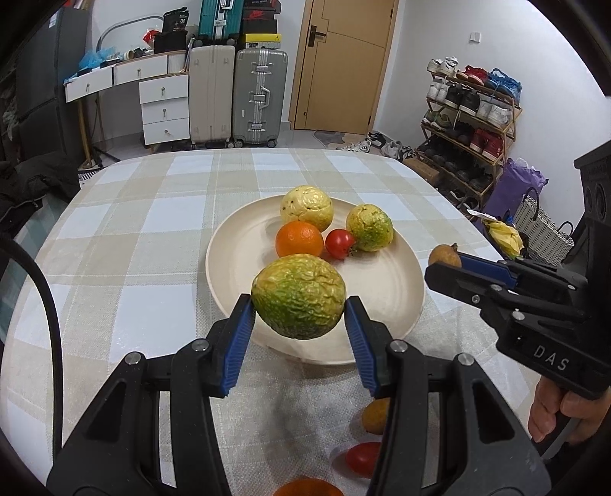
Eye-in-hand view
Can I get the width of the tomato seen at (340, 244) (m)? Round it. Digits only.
0.03
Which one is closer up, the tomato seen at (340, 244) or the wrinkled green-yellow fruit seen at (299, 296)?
wrinkled green-yellow fruit
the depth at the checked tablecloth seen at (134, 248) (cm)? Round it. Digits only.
20
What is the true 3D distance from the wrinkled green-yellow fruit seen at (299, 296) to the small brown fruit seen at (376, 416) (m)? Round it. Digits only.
0.09
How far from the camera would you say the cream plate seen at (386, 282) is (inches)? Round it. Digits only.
9
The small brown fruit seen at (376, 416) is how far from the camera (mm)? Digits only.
106
